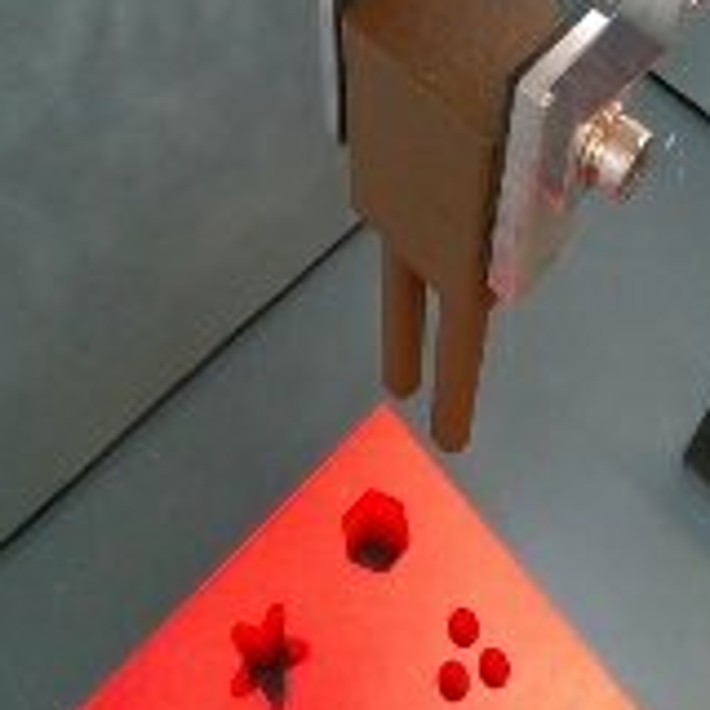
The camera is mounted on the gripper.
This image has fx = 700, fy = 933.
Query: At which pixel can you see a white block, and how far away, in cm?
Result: No white block in view, so I can't say.
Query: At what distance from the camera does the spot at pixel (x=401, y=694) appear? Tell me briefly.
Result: It's 32.6 cm away.
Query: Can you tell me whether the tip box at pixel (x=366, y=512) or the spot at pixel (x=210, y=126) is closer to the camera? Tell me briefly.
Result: There isn't a tip box in this view.
